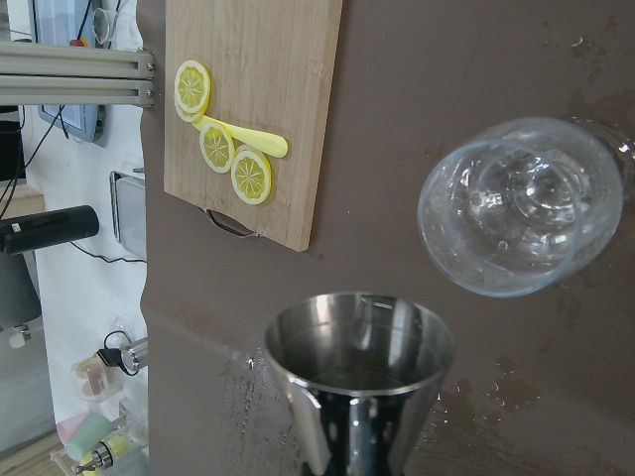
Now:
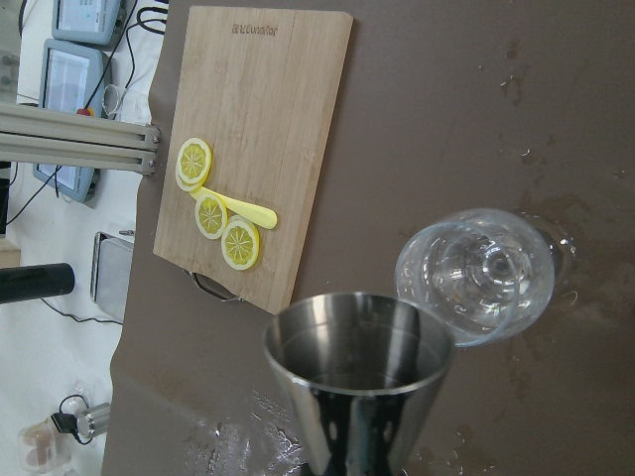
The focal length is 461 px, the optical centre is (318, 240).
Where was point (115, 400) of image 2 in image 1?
[151, 338]
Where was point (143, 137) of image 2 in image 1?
[136, 65]
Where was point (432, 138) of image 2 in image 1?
[460, 33]
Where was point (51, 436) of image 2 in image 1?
[101, 369]
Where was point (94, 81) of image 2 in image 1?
[82, 7]
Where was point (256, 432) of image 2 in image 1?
hidden
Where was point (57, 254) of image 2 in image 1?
[77, 196]
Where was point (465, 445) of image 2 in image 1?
[505, 377]
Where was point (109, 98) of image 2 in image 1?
[100, 25]
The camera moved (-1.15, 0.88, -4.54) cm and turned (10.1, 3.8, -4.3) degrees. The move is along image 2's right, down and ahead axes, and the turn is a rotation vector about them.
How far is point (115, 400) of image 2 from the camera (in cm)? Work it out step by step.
Same point in image 1: (151, 338)
Lens distortion: small
Without the rotation = (151, 338) rotated by (-10.1, -3.8, 4.3) degrees = (95, 416)
Parallax in x = 95 - 115 = -20 px
Pixels from centre = 95 - 318 = -223 px
Depth = (focal length · move right - pixels from centre · move ahead) / parallax = (461 · (-1.15) - (-223) · (-4.54)) / (-20) = (-530.15 - 1012.42) / (-20) = -1542.57 / (-20) = 77.1 cm
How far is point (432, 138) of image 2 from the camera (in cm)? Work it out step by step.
Same point in image 1: (460, 33)
Lens distortion: small
Without the rotation = (460, 33) rotated by (-10.1, -3.8, 4.3) degrees = (431, 136)
Parallax in y = 136 - 138 = -2 px, too small to triangulate
Depth by eye ≈ 43.1 cm
